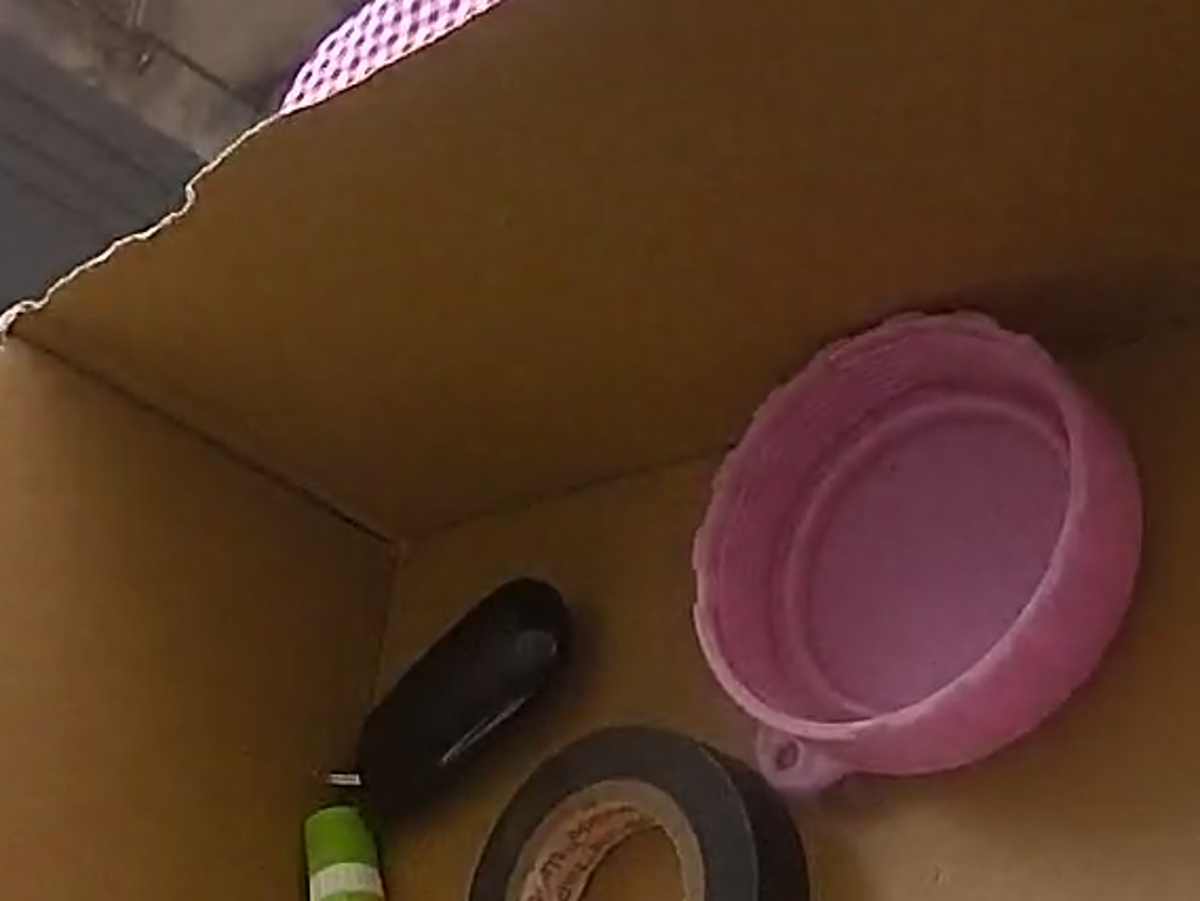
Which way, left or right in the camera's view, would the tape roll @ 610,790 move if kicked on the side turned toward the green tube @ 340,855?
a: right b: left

a

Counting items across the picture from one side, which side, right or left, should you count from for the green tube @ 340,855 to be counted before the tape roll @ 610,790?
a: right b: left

b

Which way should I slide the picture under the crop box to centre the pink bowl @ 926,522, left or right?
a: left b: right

a

